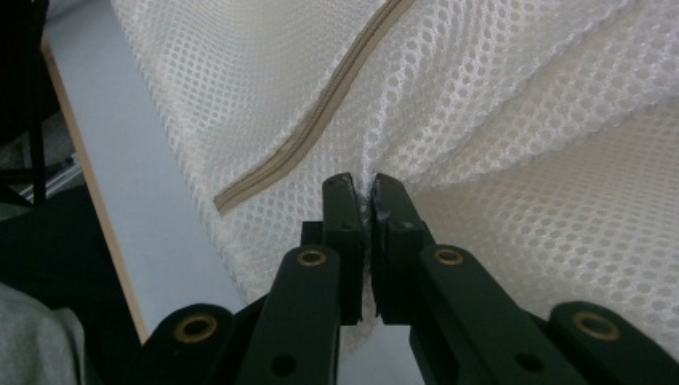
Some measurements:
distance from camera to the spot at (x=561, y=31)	4.5 inches.
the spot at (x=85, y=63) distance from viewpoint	11.3 inches.
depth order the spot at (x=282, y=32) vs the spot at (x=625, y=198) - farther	The spot at (x=282, y=32).
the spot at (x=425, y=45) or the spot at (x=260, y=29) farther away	The spot at (x=260, y=29).
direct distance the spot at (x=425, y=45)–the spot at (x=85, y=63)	12.0 inches.
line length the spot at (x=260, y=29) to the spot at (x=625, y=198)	7.3 inches.
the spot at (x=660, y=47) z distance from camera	4.4 inches.
